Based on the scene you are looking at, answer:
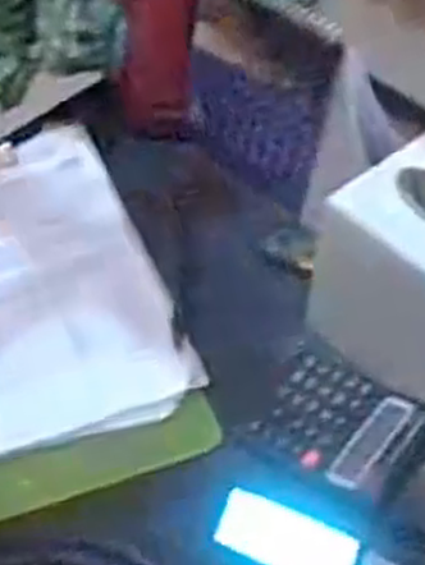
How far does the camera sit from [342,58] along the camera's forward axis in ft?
2.512

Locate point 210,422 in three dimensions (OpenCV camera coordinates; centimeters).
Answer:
(-0.2, 10.3, 72.6)

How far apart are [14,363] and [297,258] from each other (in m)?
0.244

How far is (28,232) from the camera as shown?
0.839 meters

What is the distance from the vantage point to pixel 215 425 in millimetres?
725

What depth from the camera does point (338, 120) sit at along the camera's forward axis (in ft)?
2.556

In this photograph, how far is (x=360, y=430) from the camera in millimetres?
709

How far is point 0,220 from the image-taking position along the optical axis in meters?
0.842

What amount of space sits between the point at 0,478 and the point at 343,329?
27.4 cm

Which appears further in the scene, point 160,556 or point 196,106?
point 196,106

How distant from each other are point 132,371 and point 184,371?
0.131ft

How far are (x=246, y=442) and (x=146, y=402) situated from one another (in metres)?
0.082

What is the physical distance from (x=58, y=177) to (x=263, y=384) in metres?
0.271

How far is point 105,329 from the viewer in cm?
78.3

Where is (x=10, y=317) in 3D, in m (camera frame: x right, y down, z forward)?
(-0.156, 0.028, 0.784)

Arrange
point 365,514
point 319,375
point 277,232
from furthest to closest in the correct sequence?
point 277,232 > point 319,375 > point 365,514

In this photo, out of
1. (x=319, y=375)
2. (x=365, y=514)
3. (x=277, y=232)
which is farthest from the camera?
(x=277, y=232)

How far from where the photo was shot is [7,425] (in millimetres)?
721

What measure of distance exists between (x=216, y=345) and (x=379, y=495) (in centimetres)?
17.5

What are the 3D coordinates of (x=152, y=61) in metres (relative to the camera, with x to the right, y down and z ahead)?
(-0.051, -0.191, 0.889)

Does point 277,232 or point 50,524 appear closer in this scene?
point 50,524

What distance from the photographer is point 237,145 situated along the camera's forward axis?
884 millimetres
